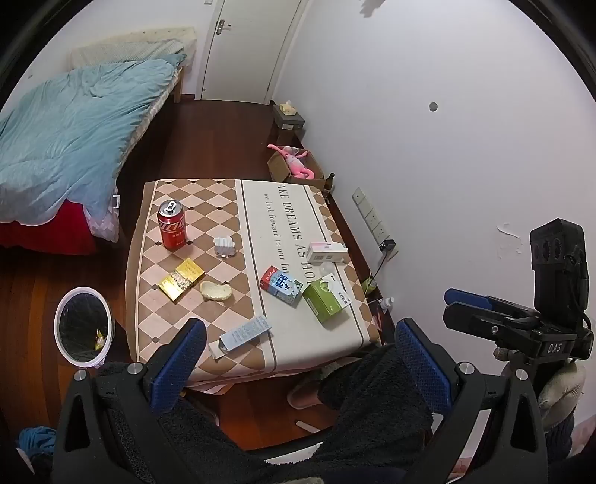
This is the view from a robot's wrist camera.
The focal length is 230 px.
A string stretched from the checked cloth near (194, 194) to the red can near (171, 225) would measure 22.2 centimeters.
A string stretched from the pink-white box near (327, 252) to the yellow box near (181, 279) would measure 36.3 centimeters.
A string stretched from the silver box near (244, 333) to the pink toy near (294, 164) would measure 117.0 centimeters.
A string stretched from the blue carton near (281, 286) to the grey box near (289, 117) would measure 154.2 centimeters.
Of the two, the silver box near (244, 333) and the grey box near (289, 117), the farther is the grey box.
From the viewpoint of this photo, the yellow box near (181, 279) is 44.9 centimeters away.
